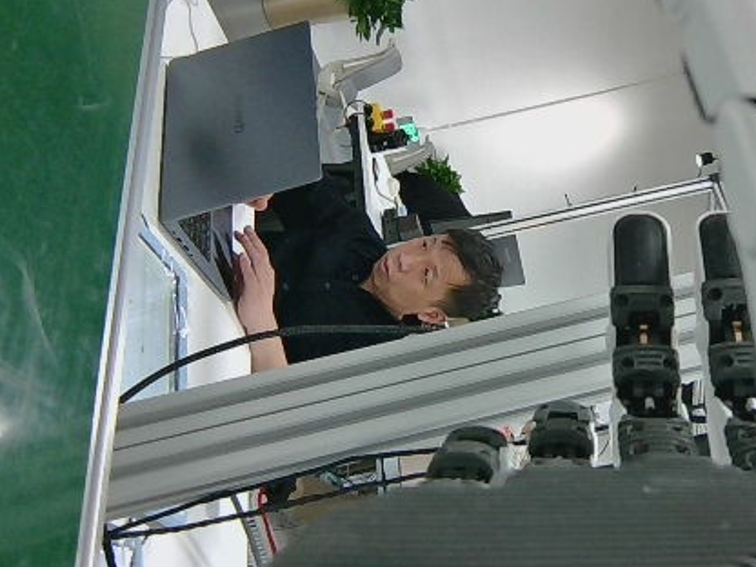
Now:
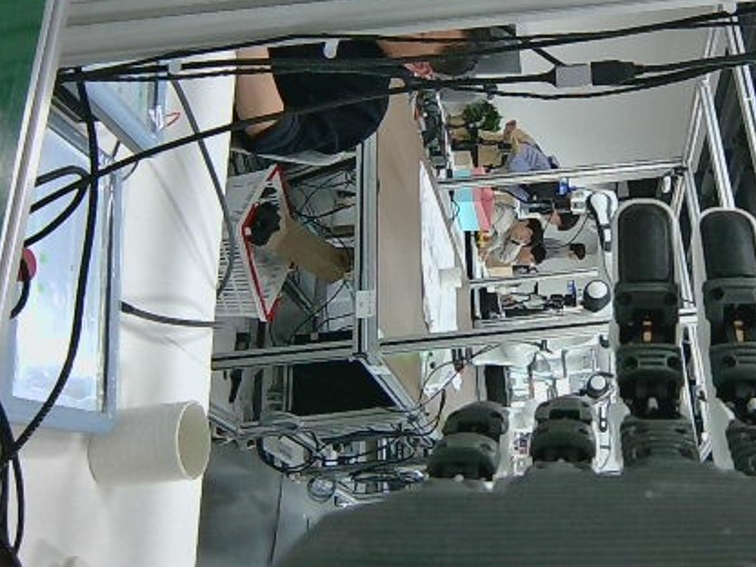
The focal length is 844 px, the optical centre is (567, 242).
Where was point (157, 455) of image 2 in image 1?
out of view
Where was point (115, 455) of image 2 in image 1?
out of view
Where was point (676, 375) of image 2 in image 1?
on the gripper
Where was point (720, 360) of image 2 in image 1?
on the gripper
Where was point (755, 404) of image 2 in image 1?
on the gripper
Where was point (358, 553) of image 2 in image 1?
on the gripper
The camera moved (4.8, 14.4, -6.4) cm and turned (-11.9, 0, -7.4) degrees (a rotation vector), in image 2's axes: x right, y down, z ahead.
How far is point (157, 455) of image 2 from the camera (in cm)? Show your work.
In image 1: out of view, so can't triangulate
Depth ≈ 89.8 cm
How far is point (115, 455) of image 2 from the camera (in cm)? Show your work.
In image 1: out of view, so can't triangulate
Depth ≈ 88.8 cm
